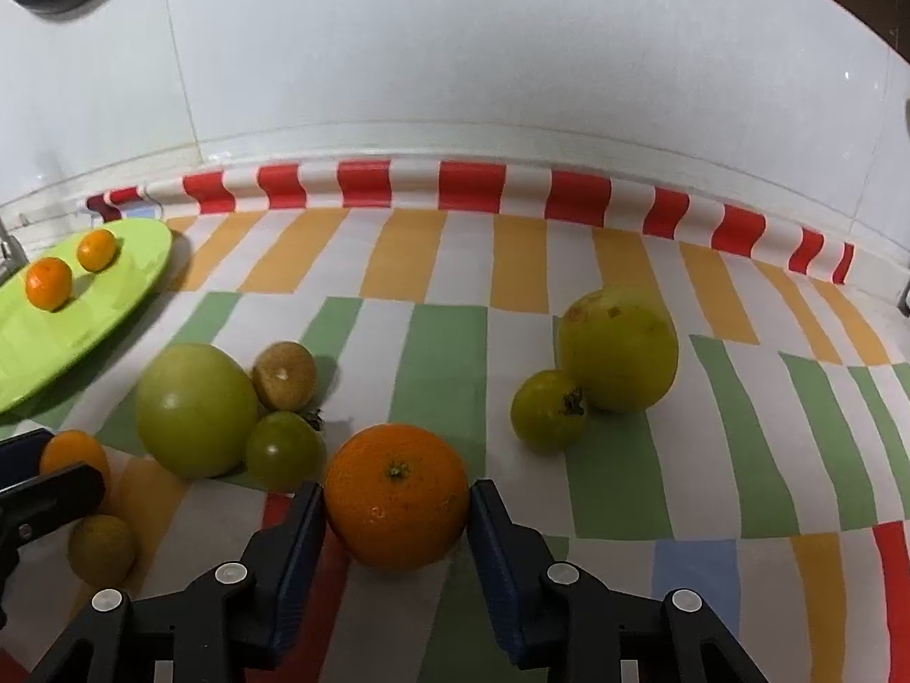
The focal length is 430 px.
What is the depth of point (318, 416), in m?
0.170
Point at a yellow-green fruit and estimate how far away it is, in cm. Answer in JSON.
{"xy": [617, 340], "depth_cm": 13.4}
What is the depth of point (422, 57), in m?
0.232
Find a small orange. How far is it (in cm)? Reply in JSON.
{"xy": [48, 283], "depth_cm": 22.7}
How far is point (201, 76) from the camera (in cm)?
25.6
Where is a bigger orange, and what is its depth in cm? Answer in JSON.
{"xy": [395, 486], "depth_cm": 10.3}
